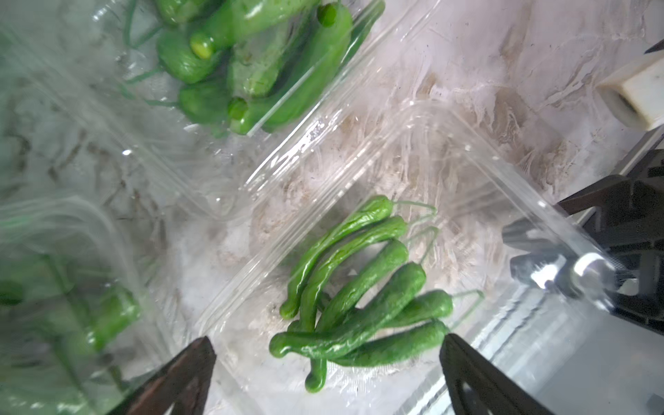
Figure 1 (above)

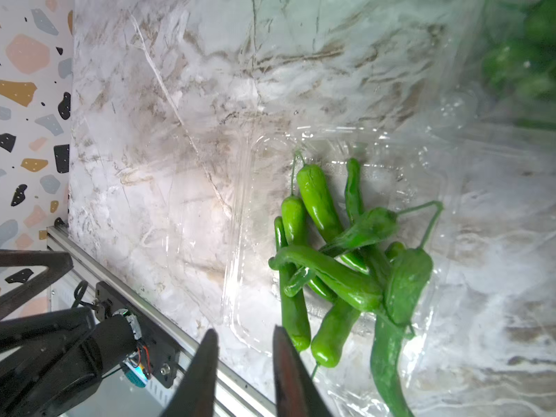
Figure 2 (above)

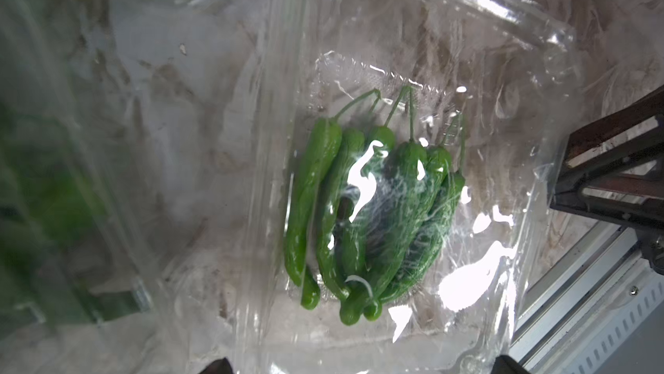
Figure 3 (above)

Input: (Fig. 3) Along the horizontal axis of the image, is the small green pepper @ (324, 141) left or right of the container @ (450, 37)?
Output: left
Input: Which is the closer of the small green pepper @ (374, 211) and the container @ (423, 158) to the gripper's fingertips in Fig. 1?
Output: the small green pepper
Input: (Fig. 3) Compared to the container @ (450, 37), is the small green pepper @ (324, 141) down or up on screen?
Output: down
